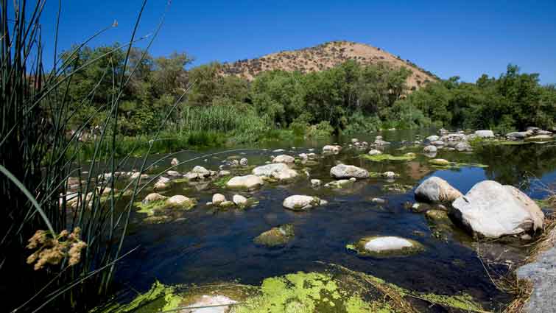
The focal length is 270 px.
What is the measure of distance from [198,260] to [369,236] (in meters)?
2.80

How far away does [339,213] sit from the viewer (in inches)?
231

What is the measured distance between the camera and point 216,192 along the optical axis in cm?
770

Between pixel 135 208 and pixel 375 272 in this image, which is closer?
pixel 375 272

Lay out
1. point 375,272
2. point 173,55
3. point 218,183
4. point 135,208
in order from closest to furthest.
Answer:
point 375,272, point 135,208, point 218,183, point 173,55

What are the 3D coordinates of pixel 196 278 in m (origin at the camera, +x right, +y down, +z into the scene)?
(-1.05, 1.55, 3.48)

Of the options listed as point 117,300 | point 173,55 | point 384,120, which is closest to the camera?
point 117,300

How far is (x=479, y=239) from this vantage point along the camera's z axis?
14.3ft

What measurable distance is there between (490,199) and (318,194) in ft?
12.1

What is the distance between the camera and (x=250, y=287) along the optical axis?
3.20 metres

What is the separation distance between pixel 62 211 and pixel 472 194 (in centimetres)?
595

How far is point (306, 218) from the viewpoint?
5.63m

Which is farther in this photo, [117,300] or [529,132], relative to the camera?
[529,132]

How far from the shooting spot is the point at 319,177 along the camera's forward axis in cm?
923

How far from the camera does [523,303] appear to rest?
270cm

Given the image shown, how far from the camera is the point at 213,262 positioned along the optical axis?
3.92m

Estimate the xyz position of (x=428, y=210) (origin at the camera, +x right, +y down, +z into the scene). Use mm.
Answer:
(3168, 1128, 5715)

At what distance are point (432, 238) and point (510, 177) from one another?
6.23 meters

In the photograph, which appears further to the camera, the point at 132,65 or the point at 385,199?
the point at 132,65

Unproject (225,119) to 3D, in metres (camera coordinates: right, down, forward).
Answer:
(-4.10, -2.89, 21.34)

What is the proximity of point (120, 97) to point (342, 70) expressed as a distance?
33500 mm

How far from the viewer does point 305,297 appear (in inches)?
119

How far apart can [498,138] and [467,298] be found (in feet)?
75.7
